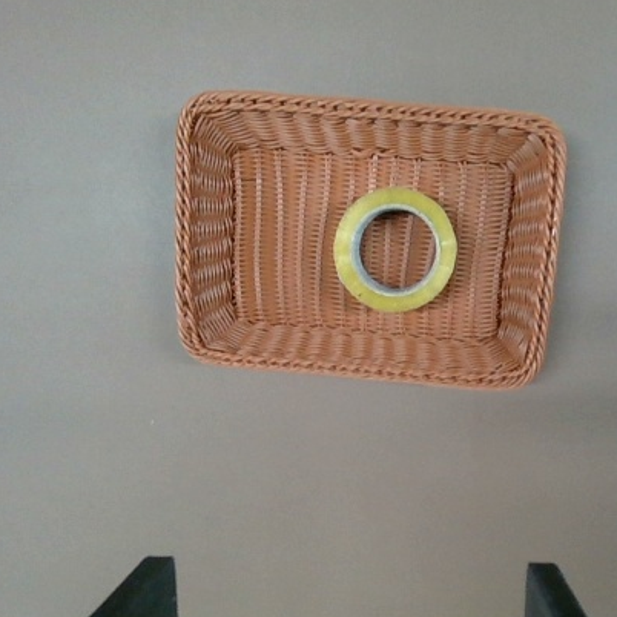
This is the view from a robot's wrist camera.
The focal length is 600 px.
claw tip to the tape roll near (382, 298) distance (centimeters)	41.4
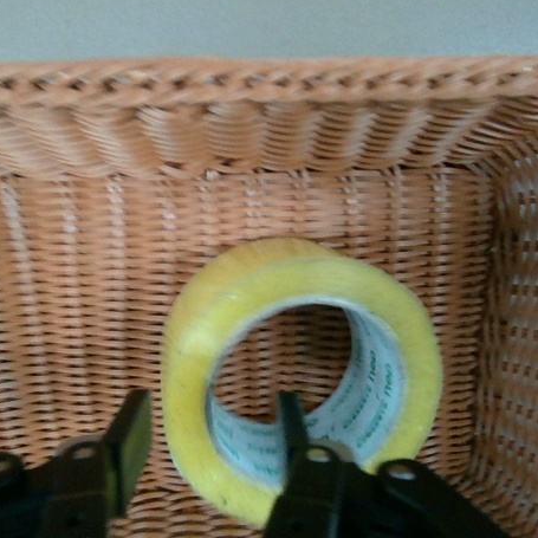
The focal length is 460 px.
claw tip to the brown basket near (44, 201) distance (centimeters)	13.2
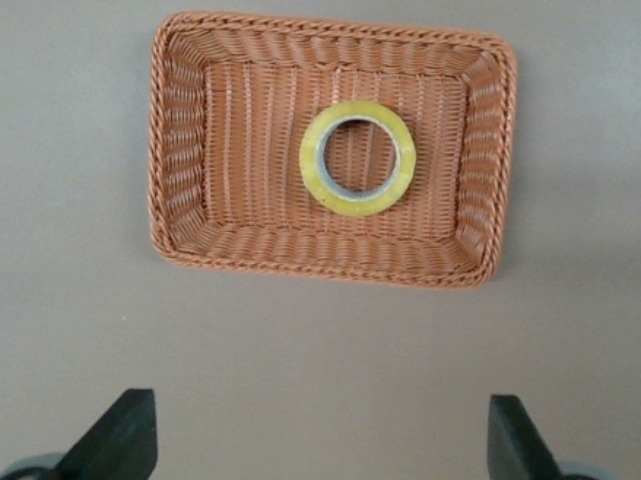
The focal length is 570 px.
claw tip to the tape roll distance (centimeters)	40.4
